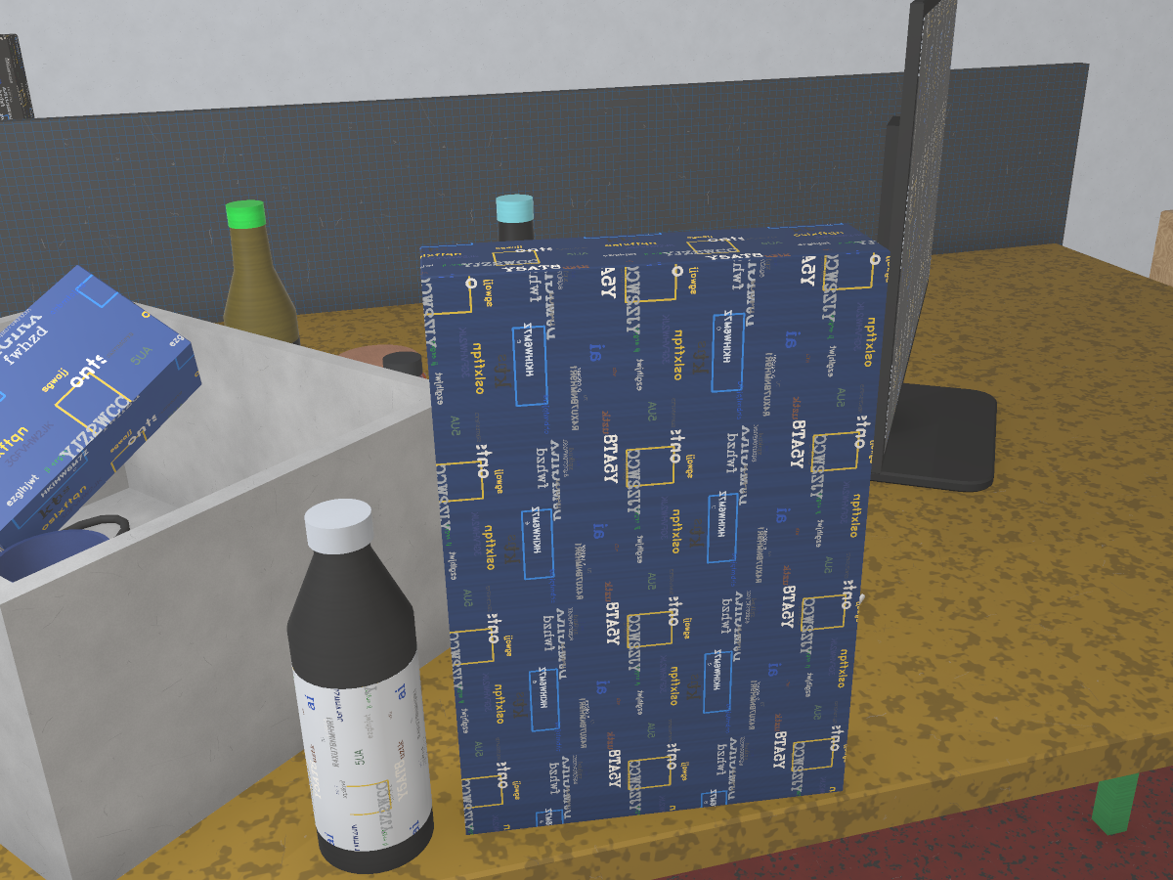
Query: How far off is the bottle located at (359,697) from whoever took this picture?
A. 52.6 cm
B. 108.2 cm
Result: A.
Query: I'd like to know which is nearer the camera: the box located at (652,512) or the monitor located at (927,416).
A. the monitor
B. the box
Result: B.
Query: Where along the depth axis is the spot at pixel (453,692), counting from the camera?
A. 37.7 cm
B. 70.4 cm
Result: B.
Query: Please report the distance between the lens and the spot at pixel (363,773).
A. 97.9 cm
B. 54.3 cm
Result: B.
